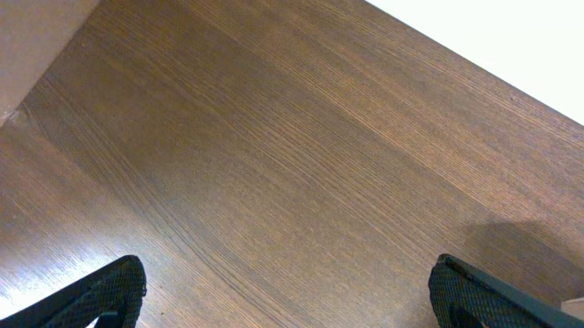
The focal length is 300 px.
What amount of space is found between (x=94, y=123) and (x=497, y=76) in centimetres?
55.7

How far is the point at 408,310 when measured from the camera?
0.35 metres

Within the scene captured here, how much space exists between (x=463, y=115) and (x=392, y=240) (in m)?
0.18

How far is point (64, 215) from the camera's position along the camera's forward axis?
0.41m

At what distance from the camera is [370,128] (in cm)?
38.4

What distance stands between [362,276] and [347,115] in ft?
0.67

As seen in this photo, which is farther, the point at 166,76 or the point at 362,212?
the point at 166,76

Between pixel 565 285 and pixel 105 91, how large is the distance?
0.65 m

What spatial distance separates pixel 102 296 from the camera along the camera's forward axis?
0.07m

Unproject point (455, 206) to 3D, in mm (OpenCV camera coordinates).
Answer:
(198, 51, 360)

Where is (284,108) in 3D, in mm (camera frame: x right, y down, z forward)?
(-13, -75, 400)

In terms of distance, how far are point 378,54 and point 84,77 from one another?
430mm

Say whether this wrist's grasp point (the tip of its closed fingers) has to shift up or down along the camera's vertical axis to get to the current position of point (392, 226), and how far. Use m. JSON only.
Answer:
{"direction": "down", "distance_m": 0.042}

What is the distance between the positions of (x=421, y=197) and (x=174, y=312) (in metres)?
0.34

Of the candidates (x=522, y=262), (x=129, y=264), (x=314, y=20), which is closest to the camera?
(x=129, y=264)

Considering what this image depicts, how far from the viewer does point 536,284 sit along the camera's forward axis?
1.114 ft

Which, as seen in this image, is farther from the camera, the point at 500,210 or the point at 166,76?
the point at 166,76

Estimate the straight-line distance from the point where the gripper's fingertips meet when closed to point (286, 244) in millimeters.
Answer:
288

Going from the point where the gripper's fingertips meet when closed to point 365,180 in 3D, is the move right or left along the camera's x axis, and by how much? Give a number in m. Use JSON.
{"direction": "right", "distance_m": 0.092}

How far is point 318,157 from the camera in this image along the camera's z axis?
38.7 cm

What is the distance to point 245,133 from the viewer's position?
40.1 cm

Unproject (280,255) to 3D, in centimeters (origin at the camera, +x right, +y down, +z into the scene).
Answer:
(-1.6, 11.5, 37.4)

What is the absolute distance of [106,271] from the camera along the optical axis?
78mm

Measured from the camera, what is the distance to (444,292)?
0.09 m

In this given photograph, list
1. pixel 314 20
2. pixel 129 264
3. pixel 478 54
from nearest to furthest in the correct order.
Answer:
pixel 129 264
pixel 478 54
pixel 314 20

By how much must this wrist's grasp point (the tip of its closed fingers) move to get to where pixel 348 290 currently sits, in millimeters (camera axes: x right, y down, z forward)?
(67, 119, 265)

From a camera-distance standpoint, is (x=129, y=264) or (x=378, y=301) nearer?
(x=129, y=264)
